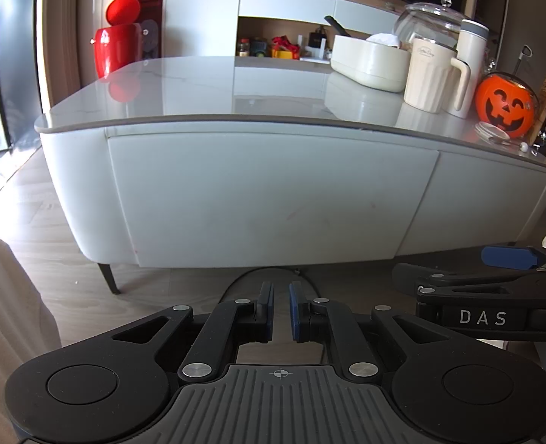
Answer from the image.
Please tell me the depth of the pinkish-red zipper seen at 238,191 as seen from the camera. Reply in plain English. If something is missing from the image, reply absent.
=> absent
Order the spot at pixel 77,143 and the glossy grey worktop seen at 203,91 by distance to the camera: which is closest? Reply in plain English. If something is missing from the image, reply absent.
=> Of the glossy grey worktop seen at 203,91 and the spot at pixel 77,143, the one nearer the lens is the spot at pixel 77,143.
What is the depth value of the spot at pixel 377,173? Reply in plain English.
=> Along the camera's viewing axis, the spot at pixel 377,173 is 345 millimetres out.
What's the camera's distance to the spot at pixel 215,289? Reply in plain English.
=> The spot at pixel 215,289 lies at roughly 541 millimetres from the camera.
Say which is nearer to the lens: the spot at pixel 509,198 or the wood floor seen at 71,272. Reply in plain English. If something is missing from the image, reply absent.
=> Checking the spot at pixel 509,198 against the wood floor seen at 71,272, the one with less depth is the spot at pixel 509,198.
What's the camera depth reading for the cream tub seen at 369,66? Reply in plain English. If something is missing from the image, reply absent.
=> Relative to the camera, the cream tub seen at 369,66 sits at a depth of 477 millimetres.
